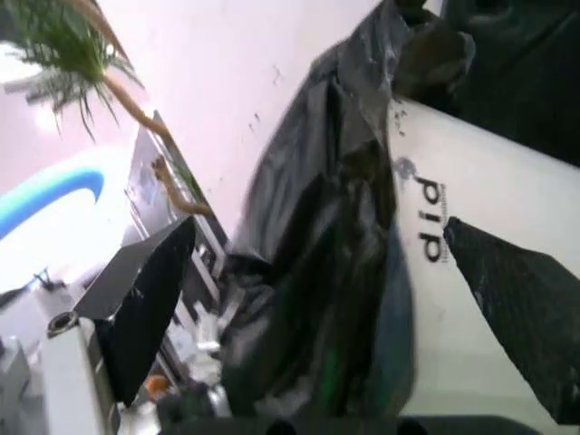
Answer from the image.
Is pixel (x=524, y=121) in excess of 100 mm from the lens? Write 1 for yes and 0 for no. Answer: 1
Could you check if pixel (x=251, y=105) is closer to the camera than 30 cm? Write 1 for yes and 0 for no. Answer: 0
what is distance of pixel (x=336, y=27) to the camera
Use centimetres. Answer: 48.0 cm
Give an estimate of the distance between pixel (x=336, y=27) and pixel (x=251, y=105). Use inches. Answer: 9.6 in
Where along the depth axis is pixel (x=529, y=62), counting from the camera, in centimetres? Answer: 32.4 cm
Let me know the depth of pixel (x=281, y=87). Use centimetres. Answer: 59.0 cm
